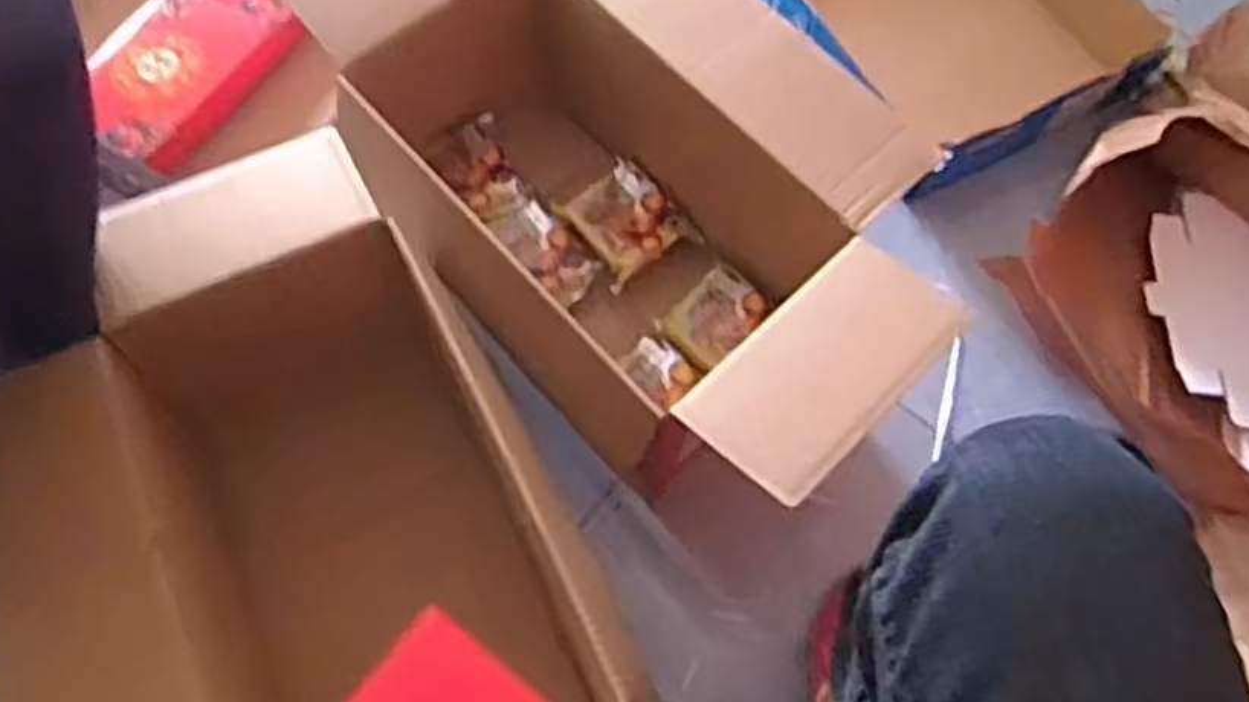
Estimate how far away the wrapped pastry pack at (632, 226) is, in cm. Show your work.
Opposite edges: (595, 179), (657, 263)
Physical size ≈ 10.0 cm
Apparent size = √((657 - 595)² + (263 - 179)²) = 104 px
Focal length ≈ 1020 px
Depth = focal length × physical size / apparent size = 1020 × 10.0 / 104 = 98.1 cm
